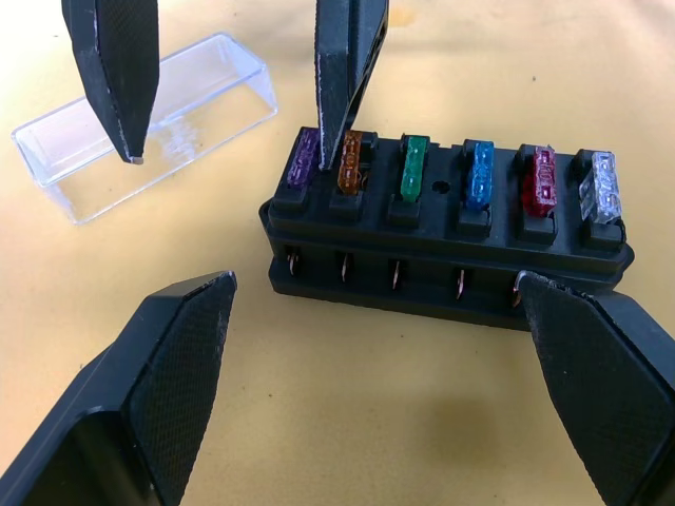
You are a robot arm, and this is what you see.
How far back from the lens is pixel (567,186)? Depth: 111 millimeters.
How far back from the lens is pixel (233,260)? Depth: 136 millimeters.
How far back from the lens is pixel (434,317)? Depth: 120 millimeters.
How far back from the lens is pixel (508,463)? Depth: 97 millimeters.
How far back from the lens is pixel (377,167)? Depth: 117 millimeters.
